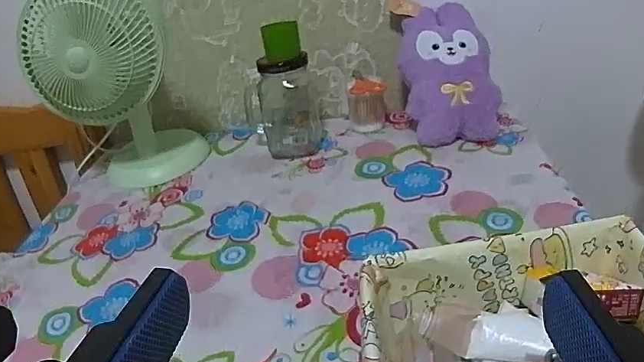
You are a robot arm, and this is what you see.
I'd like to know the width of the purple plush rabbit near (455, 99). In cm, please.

11.8 centimeters wide.

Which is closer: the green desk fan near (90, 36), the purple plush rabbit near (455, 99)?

That's the green desk fan.

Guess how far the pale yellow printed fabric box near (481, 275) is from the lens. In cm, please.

About 30.3 centimeters.

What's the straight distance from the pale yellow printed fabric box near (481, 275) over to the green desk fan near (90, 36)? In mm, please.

The distance is about 505 millimeters.

